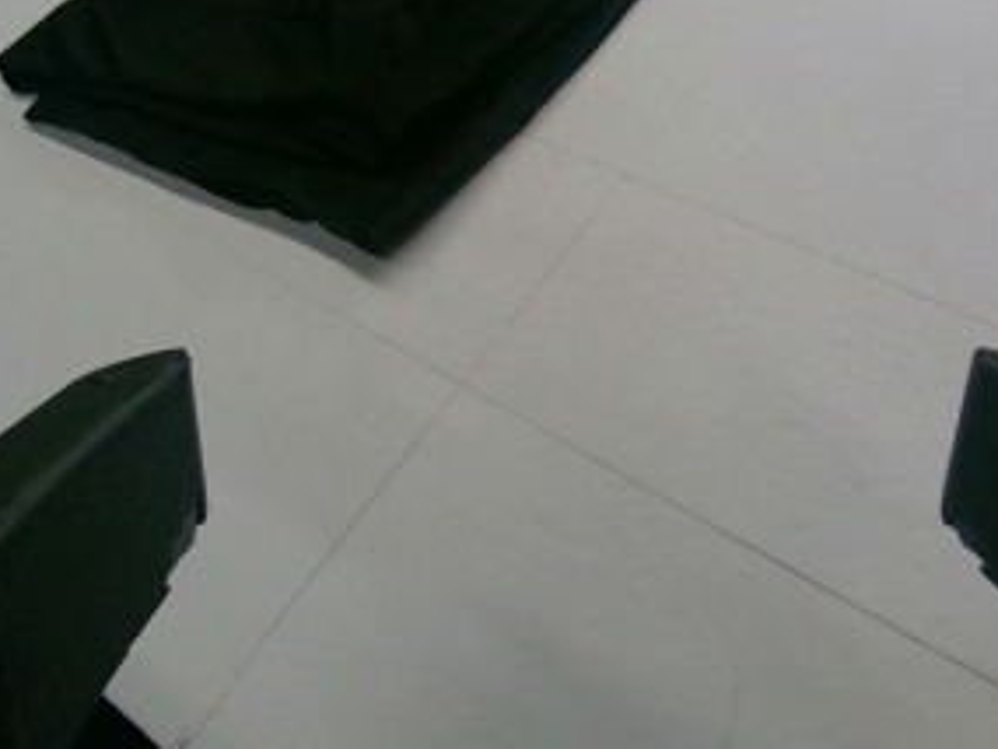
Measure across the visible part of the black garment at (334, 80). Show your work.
Physical size ~ 21.5 cm
Edges: (5, 80), (565, 80)
Size in pixels = 565 - 5 = 560 px
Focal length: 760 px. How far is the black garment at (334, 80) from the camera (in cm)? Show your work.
Distance = focal length * physical size / size in pixels = 760 * 21.5 / 560 = 29.2 cm
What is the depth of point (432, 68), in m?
0.264
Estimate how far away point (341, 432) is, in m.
0.205
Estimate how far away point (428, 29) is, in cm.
27.8
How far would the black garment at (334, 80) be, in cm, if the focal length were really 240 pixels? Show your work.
Distance = focal length * physical size / size in pixels = 240 * 21.5 / 560 = 9.2 cm
